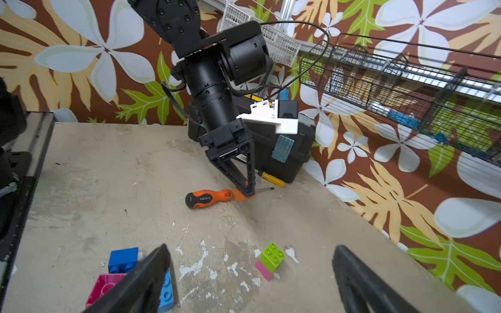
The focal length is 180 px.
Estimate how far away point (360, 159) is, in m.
0.580
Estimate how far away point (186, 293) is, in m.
0.250
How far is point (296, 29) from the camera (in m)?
0.726
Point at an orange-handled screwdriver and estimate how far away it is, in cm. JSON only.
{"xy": [208, 197], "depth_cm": 37.6}
